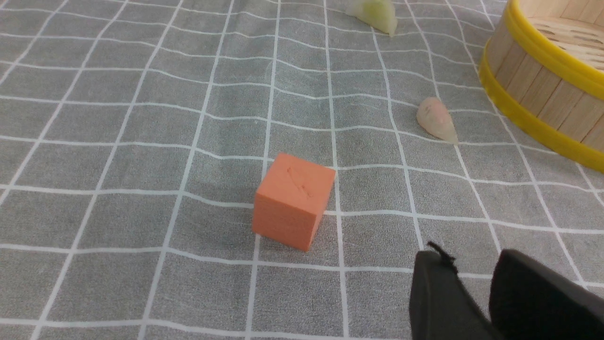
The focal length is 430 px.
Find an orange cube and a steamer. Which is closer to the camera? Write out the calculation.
Orange cube: pixel (292, 200), depth ≈ 21.0 cm
Steamer: pixel (543, 89), depth ≈ 32.6 cm
Depths: 21.0 < 32.6
Answer: orange cube
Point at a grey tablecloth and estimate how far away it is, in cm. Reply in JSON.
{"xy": [118, 141], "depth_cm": 27.3}
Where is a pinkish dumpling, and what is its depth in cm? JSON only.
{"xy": [437, 120], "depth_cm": 33.4}
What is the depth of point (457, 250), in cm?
24.9
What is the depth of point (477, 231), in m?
0.26
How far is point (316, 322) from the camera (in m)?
0.21
